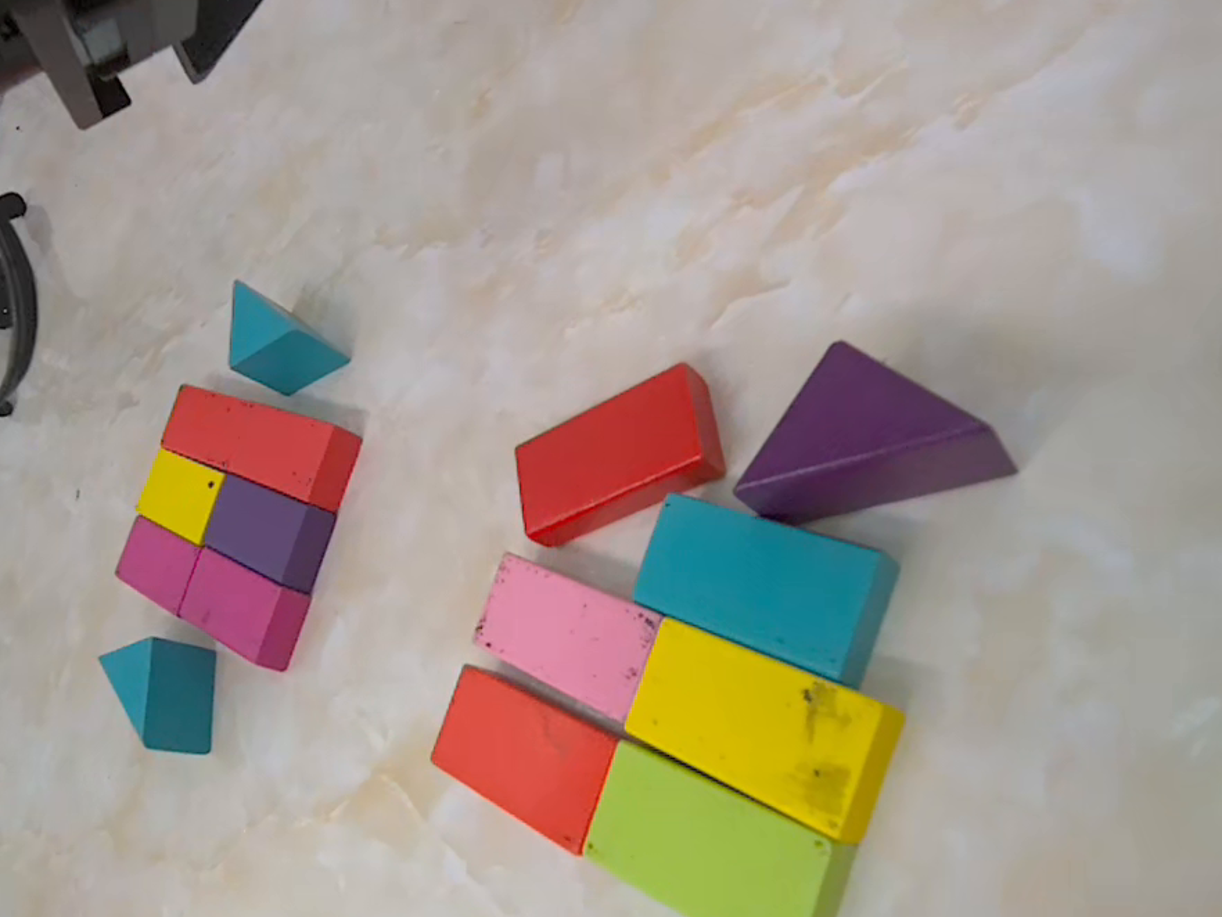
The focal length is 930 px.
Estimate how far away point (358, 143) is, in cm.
41.7
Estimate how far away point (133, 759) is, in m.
0.40
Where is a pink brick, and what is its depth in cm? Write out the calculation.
Location: (554, 626)
Edges: (545, 684), (586, 584)
Size in pixels = sqrt((586 - 545)^2 + (684 - 584)^2) = 108 px
True size: about 2.9 cm
Depth = focal length * true size / size in pixels = 930 * 2.9 / 108 = 25.0 cm
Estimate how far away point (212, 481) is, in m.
0.39
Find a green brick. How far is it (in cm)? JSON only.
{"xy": [730, 863], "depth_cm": 21.8}
